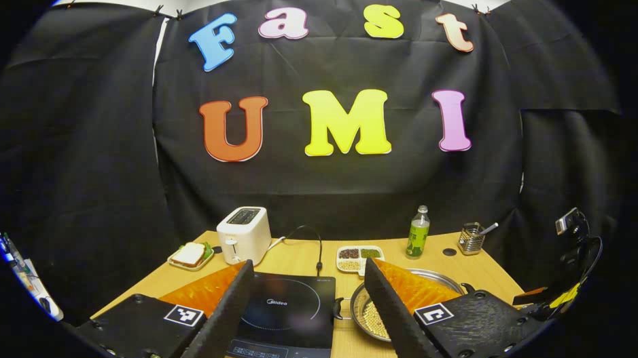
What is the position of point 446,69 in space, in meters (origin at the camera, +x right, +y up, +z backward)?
(0.563, 0.538, -0.718)

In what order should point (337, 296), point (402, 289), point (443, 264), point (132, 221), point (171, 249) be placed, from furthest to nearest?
point (171, 249), point (132, 221), point (443, 264), point (337, 296), point (402, 289)

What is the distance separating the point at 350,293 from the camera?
0.491 meters

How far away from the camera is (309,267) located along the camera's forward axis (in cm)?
62.1

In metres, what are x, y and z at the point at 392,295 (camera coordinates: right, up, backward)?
(0.039, -0.071, -0.096)

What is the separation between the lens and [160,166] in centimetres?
83.5

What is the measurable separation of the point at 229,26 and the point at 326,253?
1194 millimetres

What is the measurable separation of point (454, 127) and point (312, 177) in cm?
63.9

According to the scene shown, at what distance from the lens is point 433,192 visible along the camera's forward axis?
827mm

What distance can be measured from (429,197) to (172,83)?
1.324 metres

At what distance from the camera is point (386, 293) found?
0.329 ft

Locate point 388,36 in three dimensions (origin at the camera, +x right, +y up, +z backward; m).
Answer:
(0.309, 0.702, -0.723)

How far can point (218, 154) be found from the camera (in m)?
0.830

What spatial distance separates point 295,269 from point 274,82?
0.782 metres

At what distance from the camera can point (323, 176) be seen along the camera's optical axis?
83.5 cm

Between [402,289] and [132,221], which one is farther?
[132,221]

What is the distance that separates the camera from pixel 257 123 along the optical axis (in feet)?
2.652

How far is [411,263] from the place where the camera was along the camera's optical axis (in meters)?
0.587

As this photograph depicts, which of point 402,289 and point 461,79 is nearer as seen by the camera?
point 402,289

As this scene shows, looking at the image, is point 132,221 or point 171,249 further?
point 171,249

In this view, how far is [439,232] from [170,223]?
1.261 metres

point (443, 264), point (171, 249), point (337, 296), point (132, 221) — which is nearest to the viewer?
point (337, 296)

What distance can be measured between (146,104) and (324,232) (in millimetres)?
1064
